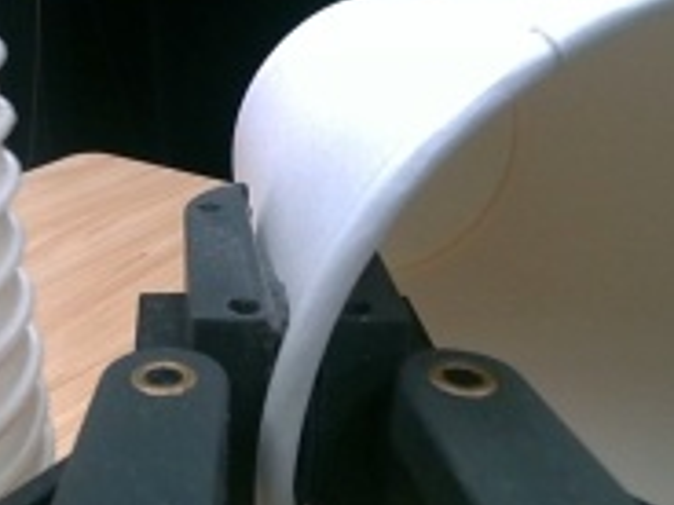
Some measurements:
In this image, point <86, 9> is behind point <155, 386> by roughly 133.1 cm.
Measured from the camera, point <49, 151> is 149.1 cm away.
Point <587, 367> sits 17.5 cm from the camera.
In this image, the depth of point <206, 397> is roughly 7.1 cm.
